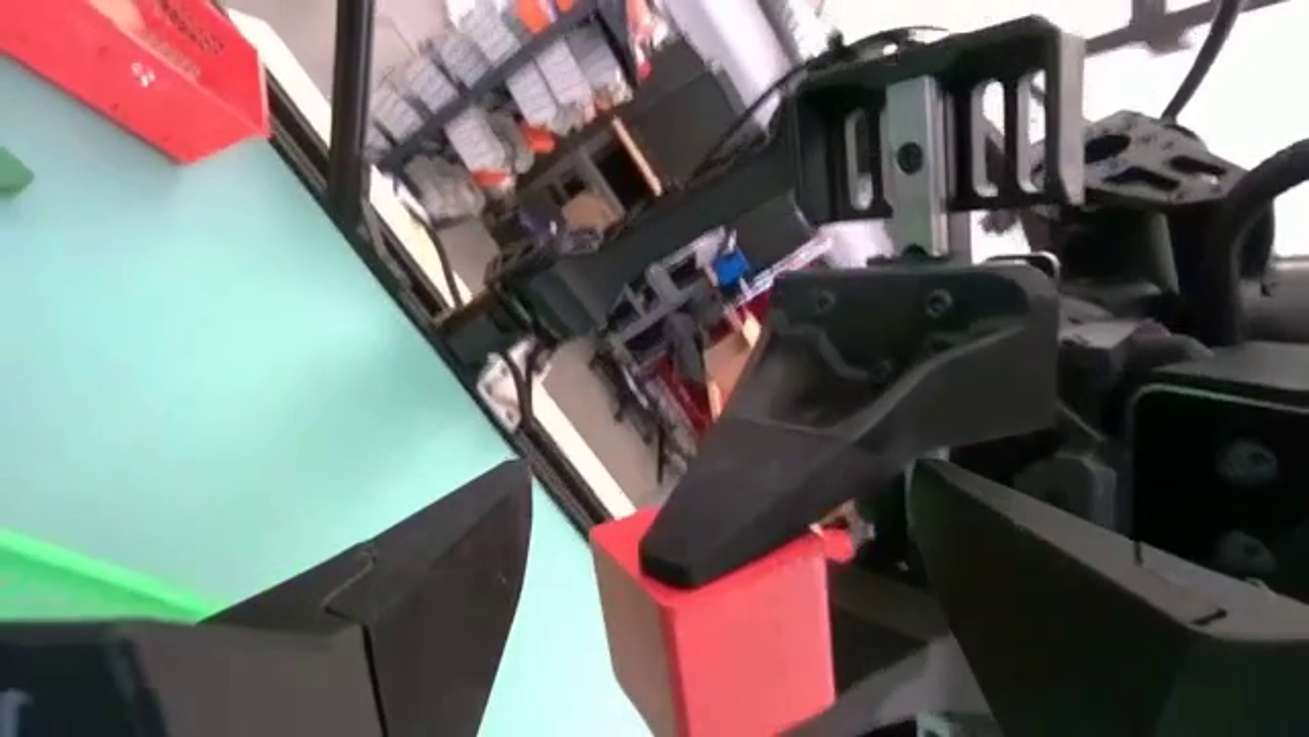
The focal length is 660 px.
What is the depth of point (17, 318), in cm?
26.3
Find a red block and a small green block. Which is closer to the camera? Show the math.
Red block: pixel (720, 645), depth: about 9.3 cm
Small green block: pixel (15, 175), depth: about 28.2 cm
Compare the depths: 9.3 < 28.2
Closer: red block
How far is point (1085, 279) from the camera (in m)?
0.196
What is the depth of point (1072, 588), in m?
0.070
